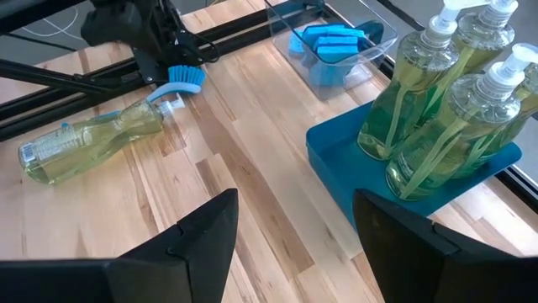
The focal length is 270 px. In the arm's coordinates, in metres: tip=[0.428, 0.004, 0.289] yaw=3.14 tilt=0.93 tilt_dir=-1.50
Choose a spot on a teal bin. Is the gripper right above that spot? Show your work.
Teal bin: pixel (336, 160)
Going straight down, the gripper lands at: (304, 286)
Error right in the image ≈ 0.065 m
Error up in the image ≈ 0.188 m
Image right, in the arm's axes = (cos(yaw), sin(yaw)) = (cos(3.14), sin(3.14)) = (-1.000, 0.002)
Image up, in the arm's axes = (-sin(yaw), cos(yaw)) = (-0.002, -1.000)
Move = error right · image right + error up · image up = 0.065 · (-1.000, 0.002) + 0.188 · (-0.002, -1.000) = (-0.065, -0.188) m
Goal = tip + move = (0.428, 0.004) + (-0.065, -0.188) = (0.363, -0.184) m
Length of the move = √((-0.065)² + (-0.188)²) = 0.199 m
Lined up (within 0.02 m)? 0.199 ≥ 0.02, so no
